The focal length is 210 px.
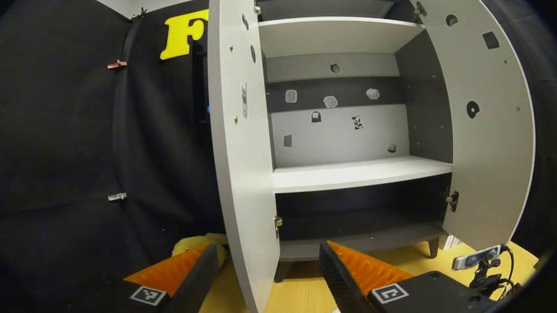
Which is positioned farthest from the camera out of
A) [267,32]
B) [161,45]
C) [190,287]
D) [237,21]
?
[161,45]

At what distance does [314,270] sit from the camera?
21.12 inches

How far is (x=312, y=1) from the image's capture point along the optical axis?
0.499 meters

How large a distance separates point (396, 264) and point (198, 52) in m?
1.199

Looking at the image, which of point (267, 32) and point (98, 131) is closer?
point (267, 32)

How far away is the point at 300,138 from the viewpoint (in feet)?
2.310

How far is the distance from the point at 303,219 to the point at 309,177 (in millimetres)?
222

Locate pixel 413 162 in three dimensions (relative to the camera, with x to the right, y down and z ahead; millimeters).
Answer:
(394, 26, 522)

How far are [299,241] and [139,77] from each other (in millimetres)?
1017

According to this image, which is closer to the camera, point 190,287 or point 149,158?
point 190,287

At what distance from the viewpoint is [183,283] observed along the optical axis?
0.088 metres

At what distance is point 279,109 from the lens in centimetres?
69.4

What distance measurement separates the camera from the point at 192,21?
772 millimetres

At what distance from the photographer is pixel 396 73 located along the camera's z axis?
0.630 metres

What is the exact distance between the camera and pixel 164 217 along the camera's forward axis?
2.743 feet

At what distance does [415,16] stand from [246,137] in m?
0.619

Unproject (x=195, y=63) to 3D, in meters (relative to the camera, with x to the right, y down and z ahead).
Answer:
(-0.368, -0.470, 0.801)

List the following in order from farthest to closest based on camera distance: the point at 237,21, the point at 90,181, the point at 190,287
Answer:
the point at 90,181
the point at 237,21
the point at 190,287

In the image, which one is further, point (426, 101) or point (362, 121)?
point (362, 121)

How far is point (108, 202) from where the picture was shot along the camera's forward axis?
669 millimetres

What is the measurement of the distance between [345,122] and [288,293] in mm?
620

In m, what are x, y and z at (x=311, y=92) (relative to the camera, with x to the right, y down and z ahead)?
(0.115, -0.245, 0.676)

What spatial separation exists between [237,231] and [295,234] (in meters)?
0.399
